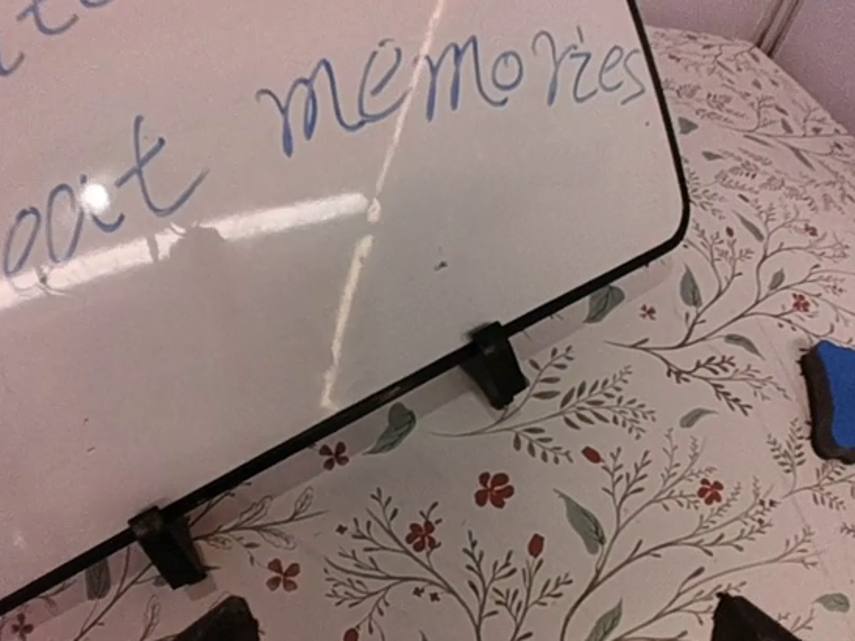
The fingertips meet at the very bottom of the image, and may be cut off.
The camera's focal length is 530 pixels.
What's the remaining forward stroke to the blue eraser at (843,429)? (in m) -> 0.140
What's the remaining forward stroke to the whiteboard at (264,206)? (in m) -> 0.111
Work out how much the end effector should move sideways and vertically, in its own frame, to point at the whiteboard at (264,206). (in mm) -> left by 76 / up by 64
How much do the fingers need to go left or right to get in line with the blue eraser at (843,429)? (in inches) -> right by 7.6
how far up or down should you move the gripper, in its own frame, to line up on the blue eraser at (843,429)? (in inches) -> down by 1.9
